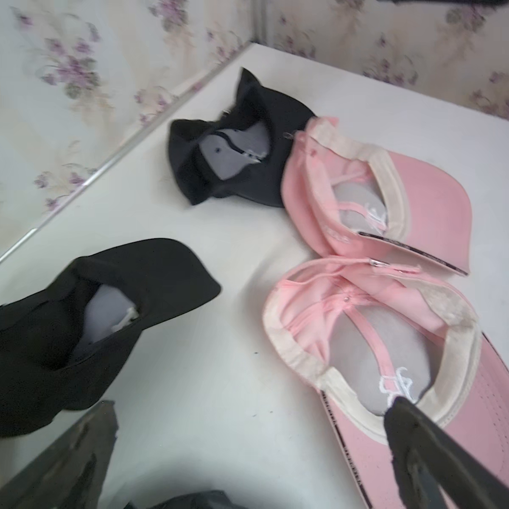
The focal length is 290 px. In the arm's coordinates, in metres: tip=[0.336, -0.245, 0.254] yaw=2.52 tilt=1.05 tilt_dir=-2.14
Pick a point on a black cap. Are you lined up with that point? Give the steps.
Black cap: pixel (16, 377)
Spot straight below the gripper: (273, 437)
Error right in the picture ≈ -0.185 m
Error up in the picture ≈ 0.032 m
Picture right, in the arm's axes = (cos(yaw), sin(yaw)) = (cos(2.52), sin(2.52)) = (-0.813, 0.582)
Picture up, in the arm's axes = (-sin(yaw), cos(yaw)) = (-0.582, -0.813)
Move = error right × picture right + error up × picture up = -0.185 × (-0.813, 0.582) + 0.032 × (-0.582, -0.813) = (0.132, -0.134) m
Goal = tip + move = (0.336, -0.245) + (0.132, -0.134) = (0.468, -0.379) m
Length of the move = √(0.132² + (-0.134)²) = 0.188 m
Lined up (within 0.02 m)? 0.188 ≥ 0.02, so no
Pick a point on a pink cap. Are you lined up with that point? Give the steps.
Pink cap: pixel (369, 202)
Spot straight below the gripper: (273, 437)
Error right in the picture ≈ 0.148 m
Error up in the picture ≈ 0.266 m
Picture right, in the arm's axes = (cos(yaw), sin(yaw)) = (cos(2.52), sin(2.52)) = (-0.813, 0.582)
Picture up, in the arm's axes = (-sin(yaw), cos(yaw)) = (-0.582, -0.813)
Move = error right × picture right + error up × picture up = 0.148 × (-0.813, 0.582) + 0.266 × (-0.582, -0.813) = (-0.275, -0.130) m
Goal = tip + move = (0.336, -0.245) + (-0.275, -0.130) = (0.061, -0.375) m
Length of the move = √((-0.275)² + (-0.130)²) = 0.304 m
Lined up (within 0.02 m)? 0.304 ≥ 0.02, so no
